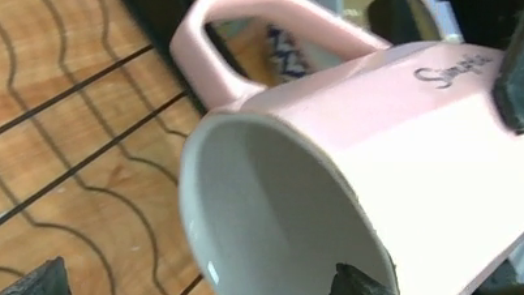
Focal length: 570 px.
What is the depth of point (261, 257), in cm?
17.4
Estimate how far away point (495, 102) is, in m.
0.150
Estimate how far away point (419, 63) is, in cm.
15.5
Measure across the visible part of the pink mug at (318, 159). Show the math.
Real size ≈ 10.1 cm
Edges: (197, 259), (460, 44)
Size in pixels = √((460 − 197)² + (259 − 44)²) = 340 px
